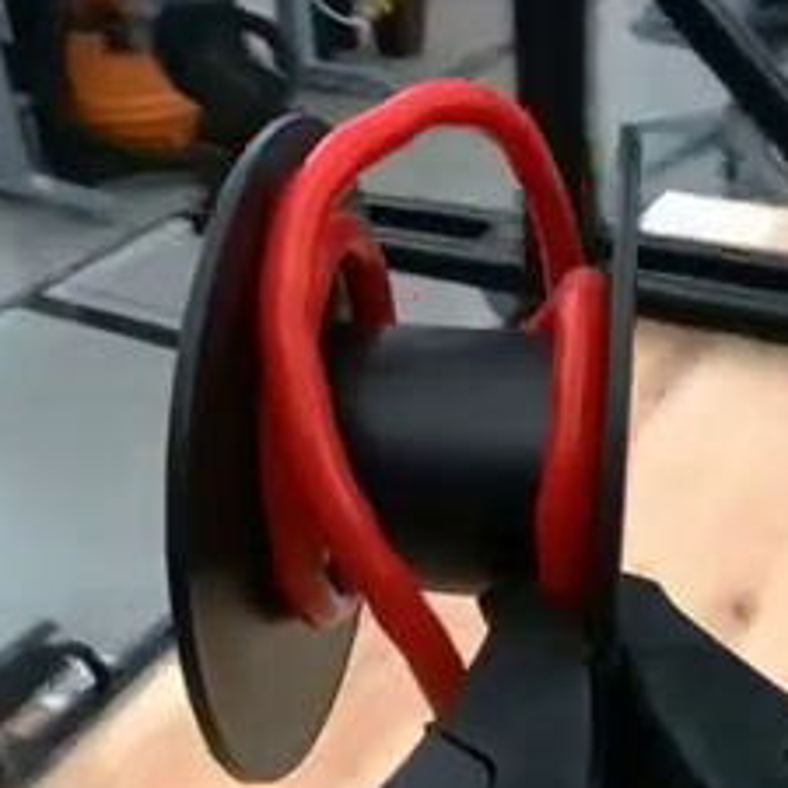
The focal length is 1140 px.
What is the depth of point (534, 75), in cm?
59.0
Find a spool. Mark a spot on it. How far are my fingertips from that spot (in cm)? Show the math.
Where the fingertips would meet: pixel (573, 638), depth ≈ 10.9 cm
Spool: pixel (457, 418), depth ≈ 11.6 cm
Forward = object depth - fingertip depth = 11.6 - 10.9 = 0.7 cm
Right of the fingertips ≈ -1.1 cm
Down from the fingertips ≈ -2.1 cm
Straight-line distance = sqrt(forward^2 + right^2 + down^2) = sqrt(0.7^2 + (-1.1)^2 + (-2.1)^2) = 2.5 cm
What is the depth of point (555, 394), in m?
0.109
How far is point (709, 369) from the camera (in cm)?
58.1
